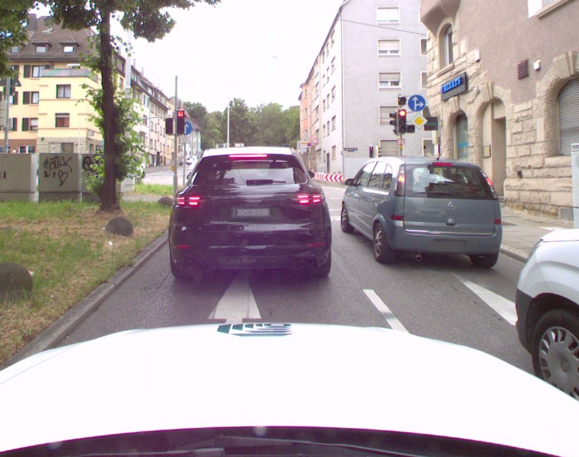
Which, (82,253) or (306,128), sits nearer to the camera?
(82,253)

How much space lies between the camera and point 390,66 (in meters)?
35.5

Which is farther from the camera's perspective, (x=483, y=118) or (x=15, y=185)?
(x=483, y=118)

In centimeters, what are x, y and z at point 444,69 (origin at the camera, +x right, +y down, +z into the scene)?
(556, -571, 1616)

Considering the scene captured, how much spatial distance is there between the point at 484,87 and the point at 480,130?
1.45 metres

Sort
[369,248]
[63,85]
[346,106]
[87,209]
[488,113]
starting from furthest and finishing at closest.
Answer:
1. [63,85]
2. [346,106]
3. [488,113]
4. [87,209]
5. [369,248]

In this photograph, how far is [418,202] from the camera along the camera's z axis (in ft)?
21.1

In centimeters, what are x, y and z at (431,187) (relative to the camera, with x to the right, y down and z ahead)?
(208, -65, 694)

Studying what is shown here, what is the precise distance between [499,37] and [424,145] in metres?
24.9

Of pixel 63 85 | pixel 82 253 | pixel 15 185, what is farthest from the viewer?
pixel 63 85

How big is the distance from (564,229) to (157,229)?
7.09 m

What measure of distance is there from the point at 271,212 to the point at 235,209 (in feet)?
1.30

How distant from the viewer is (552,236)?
10.4 feet

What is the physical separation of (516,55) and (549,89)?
5.49 ft

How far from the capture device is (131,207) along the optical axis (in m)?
10.8

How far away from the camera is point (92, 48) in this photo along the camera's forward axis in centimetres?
928

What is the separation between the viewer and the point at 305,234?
511 centimetres

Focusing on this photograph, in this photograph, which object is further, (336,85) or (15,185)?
(336,85)

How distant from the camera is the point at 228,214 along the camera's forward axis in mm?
4951

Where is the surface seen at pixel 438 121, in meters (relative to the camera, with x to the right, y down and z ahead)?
(5.43, -3.95, 16.81)

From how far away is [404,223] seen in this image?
6.49 meters

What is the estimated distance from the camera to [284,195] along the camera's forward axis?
5.05 metres

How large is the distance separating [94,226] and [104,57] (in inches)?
144
